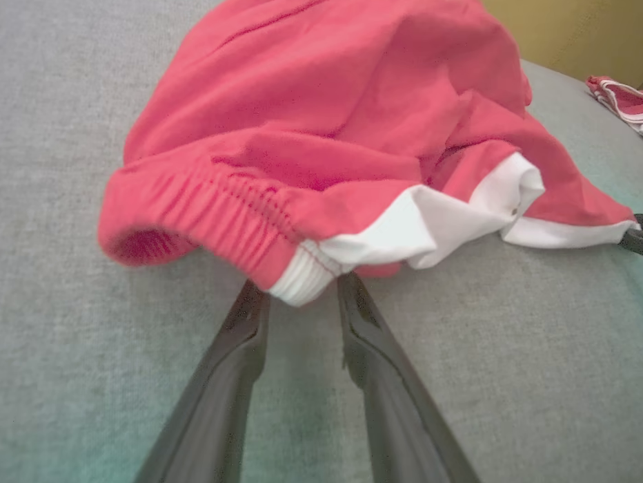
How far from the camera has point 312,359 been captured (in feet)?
0.36

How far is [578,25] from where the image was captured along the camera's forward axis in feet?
2.13

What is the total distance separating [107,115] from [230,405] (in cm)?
13.3

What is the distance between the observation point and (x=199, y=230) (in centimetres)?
7.4

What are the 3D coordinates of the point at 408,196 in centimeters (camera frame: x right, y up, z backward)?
(2.5, 1.3, -10.1)

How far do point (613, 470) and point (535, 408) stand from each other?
0.04 metres

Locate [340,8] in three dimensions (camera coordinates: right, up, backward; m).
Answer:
(0.008, 0.094, -0.138)

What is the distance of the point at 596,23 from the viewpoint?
0.64 meters

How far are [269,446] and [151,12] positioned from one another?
9.63 inches

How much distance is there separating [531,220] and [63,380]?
0.657ft

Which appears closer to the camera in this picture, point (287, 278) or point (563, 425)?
point (287, 278)

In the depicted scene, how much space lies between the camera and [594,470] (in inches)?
4.95

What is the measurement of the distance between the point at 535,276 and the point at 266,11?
16.8 centimetres

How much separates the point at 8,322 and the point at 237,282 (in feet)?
0.21

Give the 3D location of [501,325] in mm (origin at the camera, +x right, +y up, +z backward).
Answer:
(76, -35, -144)

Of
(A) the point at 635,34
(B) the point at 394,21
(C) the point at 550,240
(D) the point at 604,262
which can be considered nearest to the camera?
(B) the point at 394,21

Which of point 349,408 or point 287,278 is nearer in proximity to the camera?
point 287,278

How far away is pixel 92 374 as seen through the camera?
86 millimetres

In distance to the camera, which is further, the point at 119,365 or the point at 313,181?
the point at 313,181

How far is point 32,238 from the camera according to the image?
0.10 meters

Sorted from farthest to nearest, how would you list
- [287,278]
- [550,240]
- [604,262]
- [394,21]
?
[604,262] > [550,240] > [394,21] > [287,278]

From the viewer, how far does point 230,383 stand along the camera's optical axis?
0.07 meters

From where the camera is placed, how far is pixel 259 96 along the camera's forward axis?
0.367 feet
